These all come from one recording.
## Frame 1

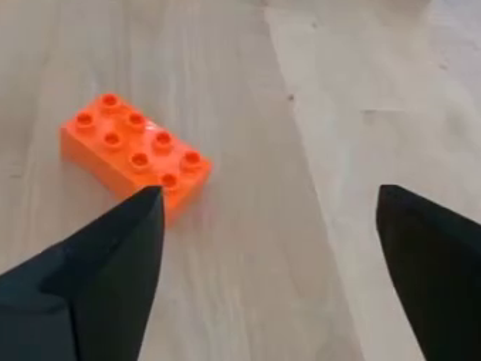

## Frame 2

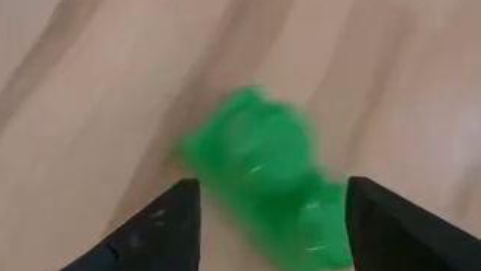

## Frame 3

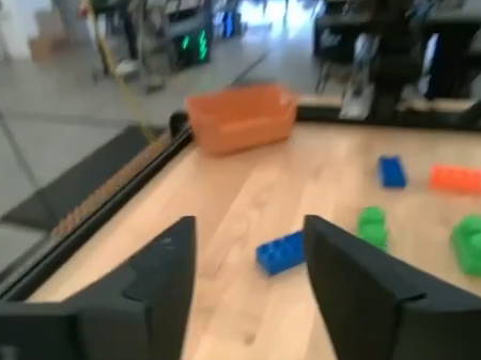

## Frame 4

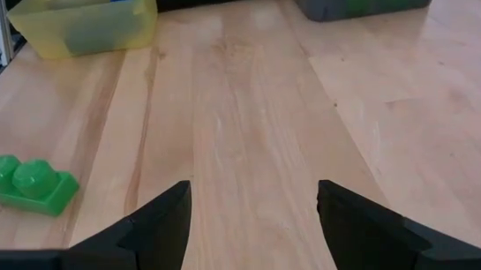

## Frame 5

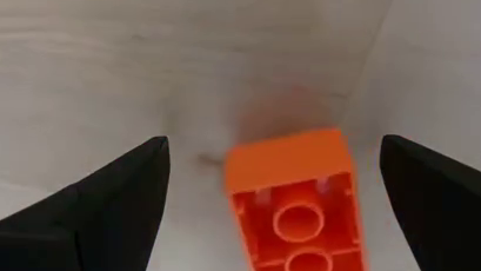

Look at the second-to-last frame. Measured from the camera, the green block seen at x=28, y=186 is 206 mm away.
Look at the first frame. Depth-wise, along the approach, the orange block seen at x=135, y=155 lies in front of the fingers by 82 mm.
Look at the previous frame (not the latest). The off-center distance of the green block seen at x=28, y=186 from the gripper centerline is 153 mm left.
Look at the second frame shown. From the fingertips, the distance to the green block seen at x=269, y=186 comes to 37 mm.
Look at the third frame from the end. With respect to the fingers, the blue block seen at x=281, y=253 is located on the right.
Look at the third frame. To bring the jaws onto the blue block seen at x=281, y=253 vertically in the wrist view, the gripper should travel 151 mm down.
